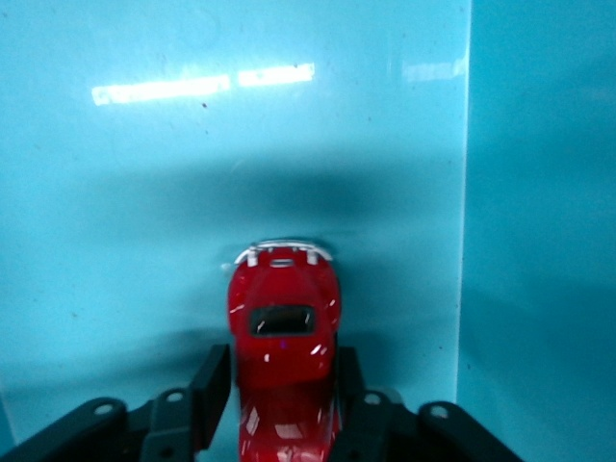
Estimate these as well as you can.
Operator: Does the toy located at (284, 337) lie beyond 200 millimetres of the camera? Return a boolean.
Robot: false
Operator: How far away from the viewer does the spot at (218, 224) sit? Write numbers in words.
Robot: one hundred sixty millimetres
Operator: Which object, the spot at (229, 79) or the spot at (551, 376), has more distance to the camera?
Robot: the spot at (229, 79)
